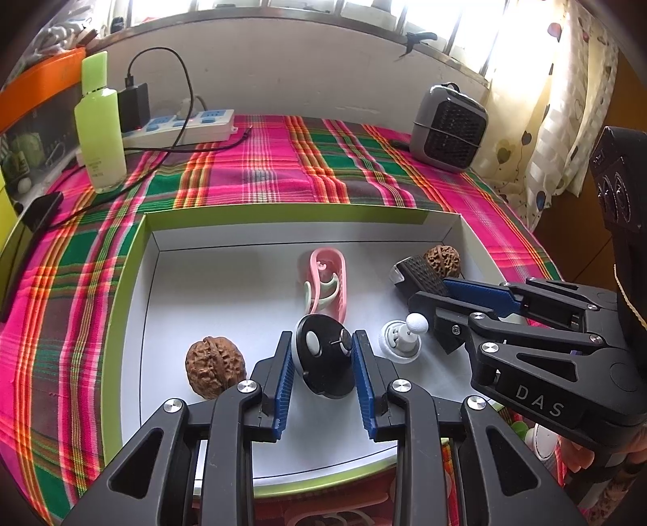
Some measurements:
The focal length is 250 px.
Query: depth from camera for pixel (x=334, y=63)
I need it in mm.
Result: Around 361 millimetres.
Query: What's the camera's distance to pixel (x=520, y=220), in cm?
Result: Around 31.9 centimetres.
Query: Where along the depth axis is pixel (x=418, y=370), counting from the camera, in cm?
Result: Around 13.3 centimetres.
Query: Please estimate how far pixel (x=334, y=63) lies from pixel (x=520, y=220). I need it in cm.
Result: Around 45.3 centimetres.
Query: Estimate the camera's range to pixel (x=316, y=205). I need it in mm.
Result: Around 153 millimetres.
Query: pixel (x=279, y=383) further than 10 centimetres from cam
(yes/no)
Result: No.
